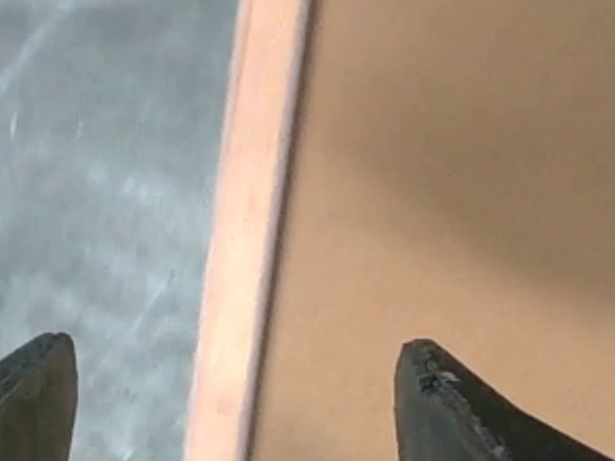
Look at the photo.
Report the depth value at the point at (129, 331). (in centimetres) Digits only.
26.1
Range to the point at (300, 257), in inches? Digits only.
9.4
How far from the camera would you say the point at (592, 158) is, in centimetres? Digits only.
22.5
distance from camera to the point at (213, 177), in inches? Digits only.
9.7
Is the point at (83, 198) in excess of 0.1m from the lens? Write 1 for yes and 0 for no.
1
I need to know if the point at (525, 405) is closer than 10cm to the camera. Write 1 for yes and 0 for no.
0
